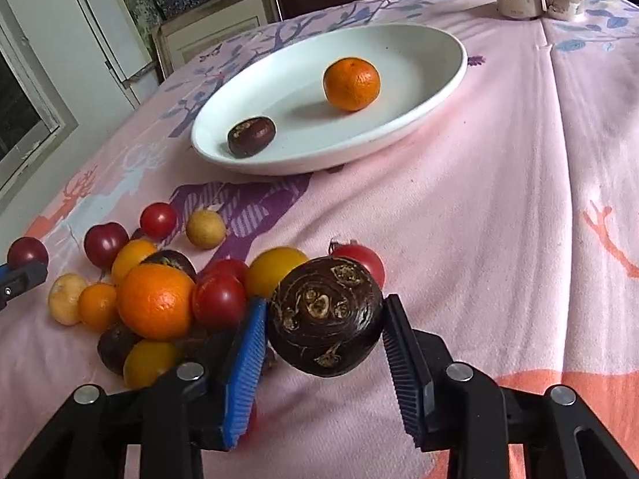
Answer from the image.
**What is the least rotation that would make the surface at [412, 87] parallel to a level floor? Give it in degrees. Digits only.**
3

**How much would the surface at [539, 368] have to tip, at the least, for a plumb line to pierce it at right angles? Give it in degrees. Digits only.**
0

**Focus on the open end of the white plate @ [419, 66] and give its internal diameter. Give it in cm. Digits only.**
24.5

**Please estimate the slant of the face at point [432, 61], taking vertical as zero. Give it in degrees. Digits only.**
56

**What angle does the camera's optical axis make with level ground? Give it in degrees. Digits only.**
44

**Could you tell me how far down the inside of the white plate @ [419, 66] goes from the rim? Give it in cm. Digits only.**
3.0

